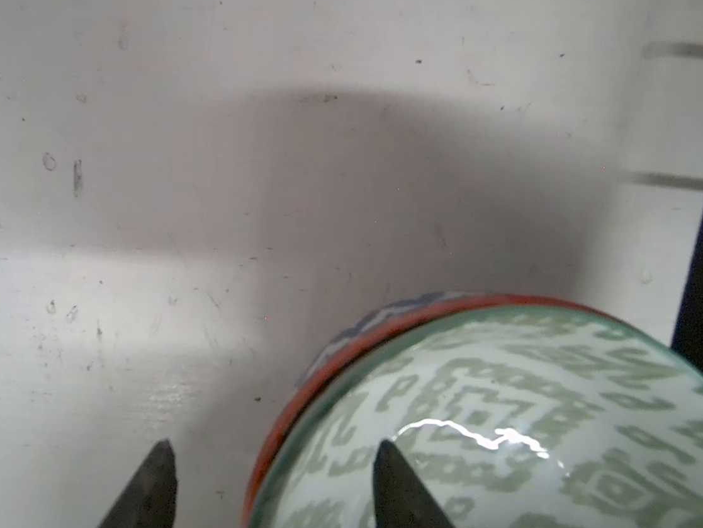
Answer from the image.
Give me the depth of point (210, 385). 15.3 cm
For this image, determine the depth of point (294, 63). 12.9 cm
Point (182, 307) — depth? 14.3 cm
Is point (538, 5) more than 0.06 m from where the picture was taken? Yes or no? yes
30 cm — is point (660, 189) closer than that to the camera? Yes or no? yes
